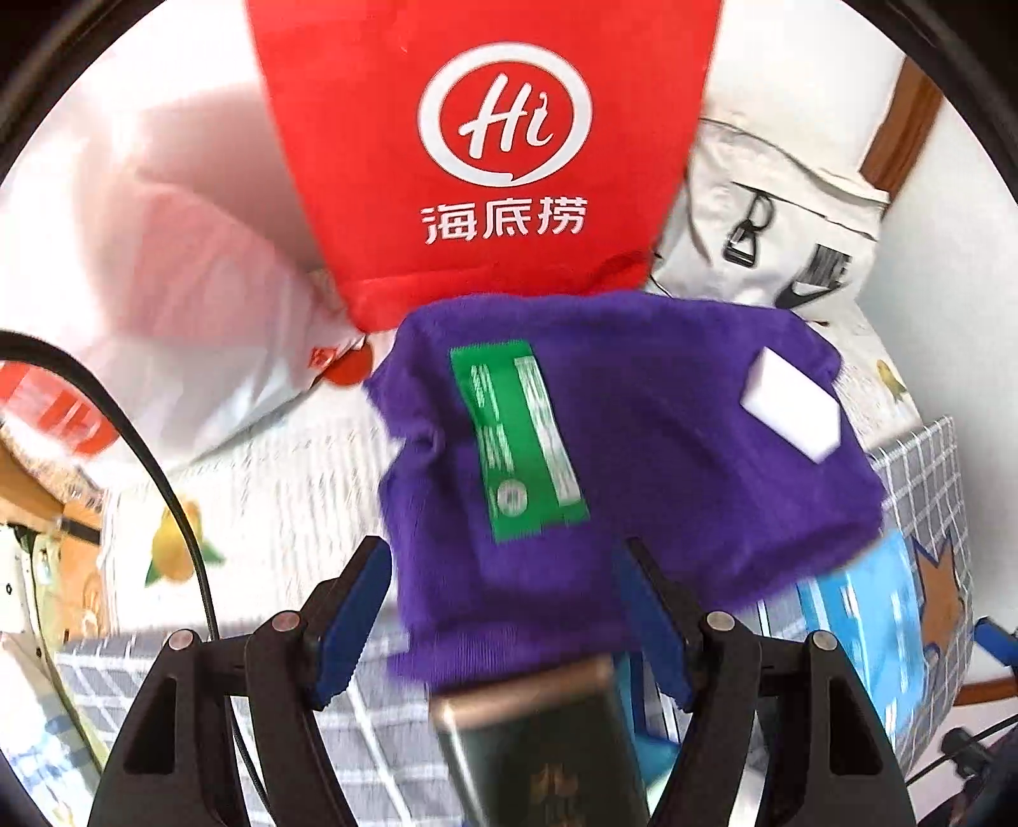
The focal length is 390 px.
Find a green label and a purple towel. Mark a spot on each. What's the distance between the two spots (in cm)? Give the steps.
Green label: at (532, 489), depth ≈ 22.2 cm
Purple towel: at (644, 377), depth ≈ 26.0 cm
Offset in the image plane ≈ 11.0 cm
Depth offset = 26.0 - 22.2 = 3.8 cm
Straight-line distance = sqrt(offset in the image plane^2 + depth offset^2) = sqrt(11.0^2 + 3.8^2) = 11.6 cm
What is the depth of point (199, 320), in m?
0.145
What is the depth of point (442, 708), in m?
0.127
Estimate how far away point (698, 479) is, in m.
0.230
